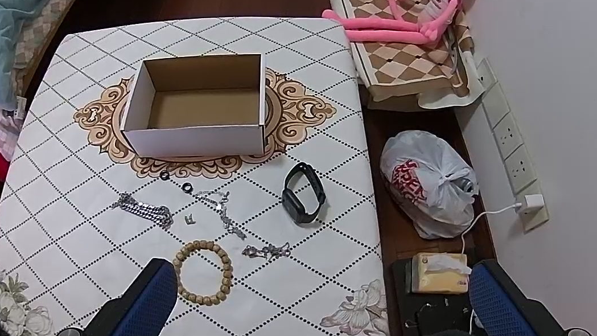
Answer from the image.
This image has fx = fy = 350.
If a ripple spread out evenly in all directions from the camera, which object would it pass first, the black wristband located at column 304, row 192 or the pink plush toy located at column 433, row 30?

The black wristband.

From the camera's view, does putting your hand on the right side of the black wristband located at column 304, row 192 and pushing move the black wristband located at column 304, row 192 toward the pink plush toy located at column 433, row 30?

No.

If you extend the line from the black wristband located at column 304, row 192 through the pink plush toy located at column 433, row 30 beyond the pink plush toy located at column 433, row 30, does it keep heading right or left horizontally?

Right.

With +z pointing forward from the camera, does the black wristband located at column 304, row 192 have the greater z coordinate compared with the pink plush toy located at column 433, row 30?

No.

